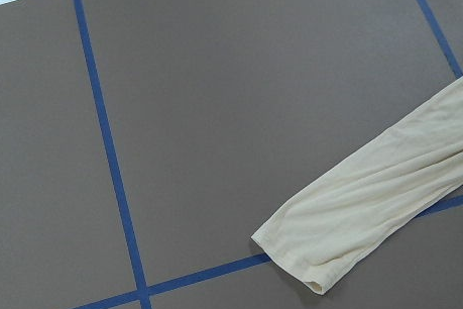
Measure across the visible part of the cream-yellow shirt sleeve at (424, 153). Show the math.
Physical span ~ 9.6 cm
Endpoints: (401, 119), (451, 191)
Apparent span = sqrt((451 - 401)**2 + (191 - 119)**2) = 88 px
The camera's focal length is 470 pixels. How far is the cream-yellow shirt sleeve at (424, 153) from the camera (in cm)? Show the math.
Depth = focal length * physical span / apparent span = 470 * 9.6 / 88 = 51.3 cm
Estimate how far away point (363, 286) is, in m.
0.470
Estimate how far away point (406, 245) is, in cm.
48.0
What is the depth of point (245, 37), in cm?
55.7
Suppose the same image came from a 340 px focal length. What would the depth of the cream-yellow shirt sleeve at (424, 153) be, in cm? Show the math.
Depth = focal length * physical span / apparent span = 340 * 9.6 / 88 = 37.1 cm
